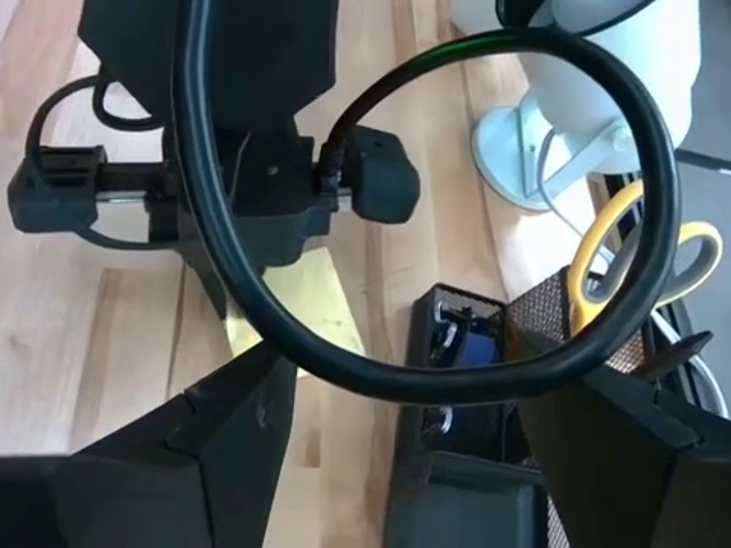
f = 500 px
- Quick one: depth of point x=719, y=297?
- 172.9 cm
- Find the depth of point x=107, y=98.
- 33.3 cm
- What's the distance between point x=143, y=449 and point x=483, y=156?
- 39.2 cm
- From the camera, how far is point x=328, y=78?
- 13.9 cm
- What distance is point x=643, y=279 from the camera at?
- 8.1 cm
- Could you estimate how far point x=482, y=89 is from the camera?
- 45.7 cm
- In the actual world, point x=643, y=279 is how far from point x=328, y=78?
- 9.9 cm
